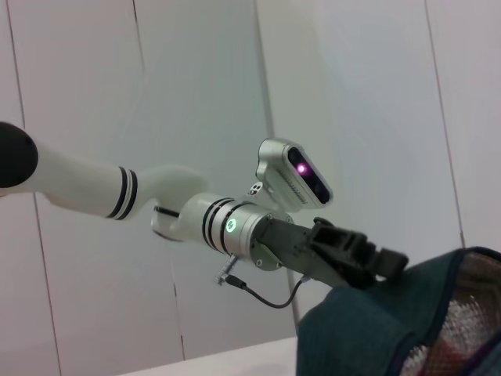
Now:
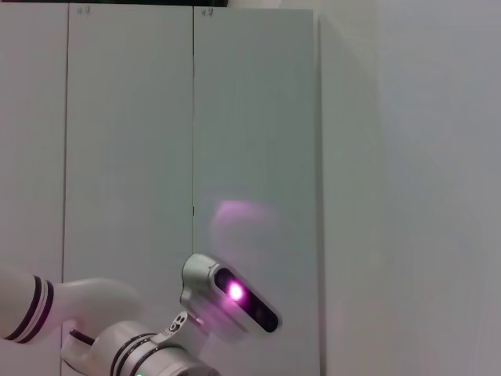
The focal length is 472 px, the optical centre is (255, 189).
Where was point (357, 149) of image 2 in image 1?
[302, 86]
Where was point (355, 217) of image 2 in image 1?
[306, 147]
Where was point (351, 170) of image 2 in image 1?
[299, 106]
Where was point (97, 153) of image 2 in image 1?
[56, 119]
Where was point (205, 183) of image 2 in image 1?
[165, 137]
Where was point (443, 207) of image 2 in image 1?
[379, 119]
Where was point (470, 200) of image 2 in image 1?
[399, 108]
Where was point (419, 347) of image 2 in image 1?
[371, 237]
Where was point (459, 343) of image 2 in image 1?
[401, 223]
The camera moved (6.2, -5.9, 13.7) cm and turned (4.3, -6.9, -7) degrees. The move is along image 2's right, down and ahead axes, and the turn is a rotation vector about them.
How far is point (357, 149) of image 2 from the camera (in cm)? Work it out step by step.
Same point in image 1: (302, 86)
Lens distortion: small
With the camera's turn undone = (302, 86) rotated by (-4.3, 6.9, 7) degrees = (370, 131)
Disparity in y = 131 - 149 = -18 px
Pixels from centre = 131 - 189 = -58 px
Depth = (focal length * move down - pixels from centre * move ahead) / disparity = (472 * (-5.9) - (-58) * 13.7) / (-18) = (-2784.8 - (-794.6)) / (-18) = -1990.2 / (-18) = 110.6 cm
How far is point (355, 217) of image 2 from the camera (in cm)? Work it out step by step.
Same point in image 1: (306, 147)
Lens distortion: small
With the camera's turn undone = (306, 147) rotated by (-4.3, 6.9, 7) degrees = (367, 192)
Disparity in y = 192 - 217 = -25 px
Pixels from centre = 192 - 189 = 3 px
Depth = (focal length * move down - pixels from centre * move ahead) / disparity = (472 * (-5.9) - 3 * 13.7) / (-25) = (-2784.8 - 41.1) / (-25) = -2825.9 / (-25) = 113.0 cm
